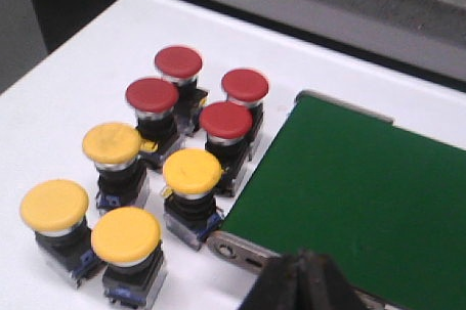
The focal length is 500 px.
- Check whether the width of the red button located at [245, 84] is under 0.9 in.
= nope
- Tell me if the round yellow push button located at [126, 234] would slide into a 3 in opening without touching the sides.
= yep
